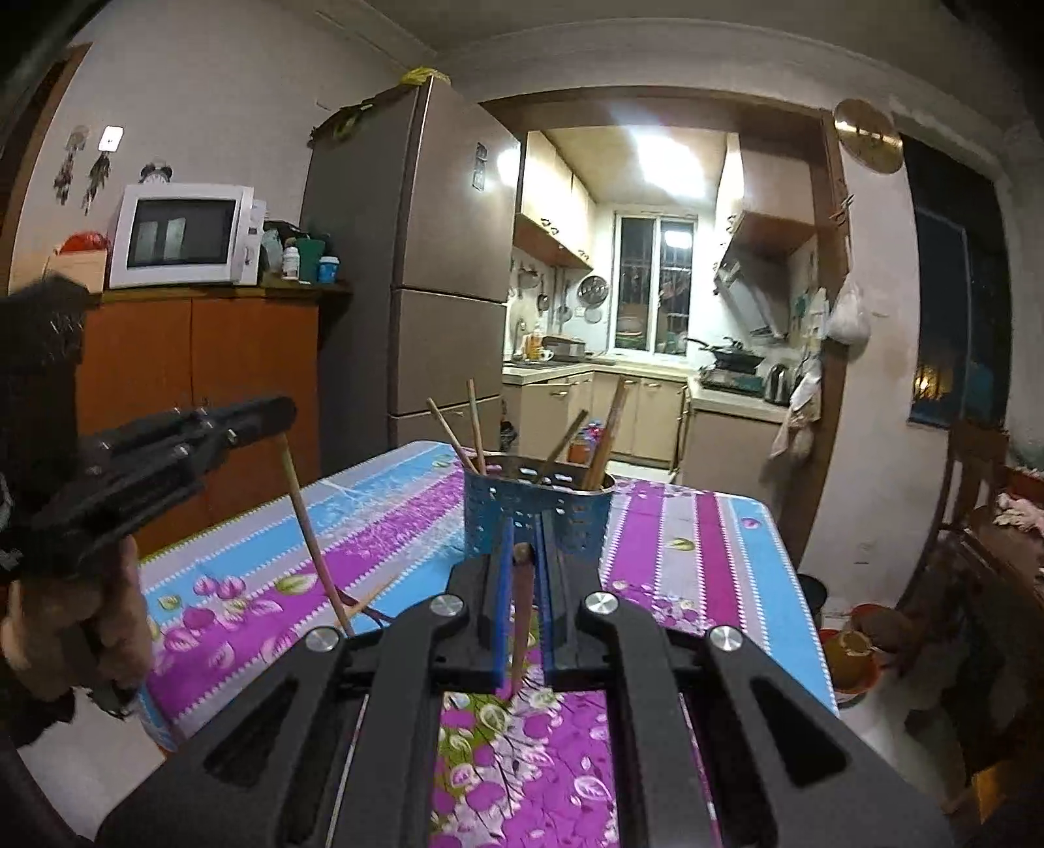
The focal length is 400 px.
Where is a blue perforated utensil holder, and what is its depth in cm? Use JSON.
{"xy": [509, 490], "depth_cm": 36.6}
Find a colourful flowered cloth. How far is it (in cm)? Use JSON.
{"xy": [523, 772], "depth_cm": 20.0}
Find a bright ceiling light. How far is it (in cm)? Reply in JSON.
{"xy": [669, 163], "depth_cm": 221.4}
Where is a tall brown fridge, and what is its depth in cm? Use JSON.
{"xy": [411, 198], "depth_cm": 91.0}
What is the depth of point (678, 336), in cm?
345.8
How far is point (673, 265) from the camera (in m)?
3.32
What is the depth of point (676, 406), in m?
2.99
